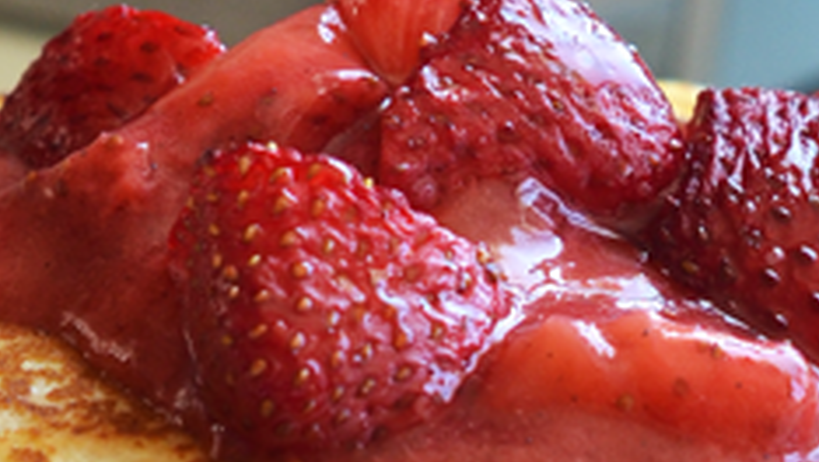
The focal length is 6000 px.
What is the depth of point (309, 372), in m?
0.435
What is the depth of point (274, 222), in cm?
43.9
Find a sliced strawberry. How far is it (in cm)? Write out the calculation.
Position in the image: (323, 302)
Endpoints: (183, 215), (460, 383)
Size in pixels = √((460 - 183)² + (383 - 215)²) = 324 px
Actual size ≈ 2.4 cm
Depth = focal length × actual size / size in pixels = 6000 × 2.4 / 324 = 44.4 cm
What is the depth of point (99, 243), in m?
0.461
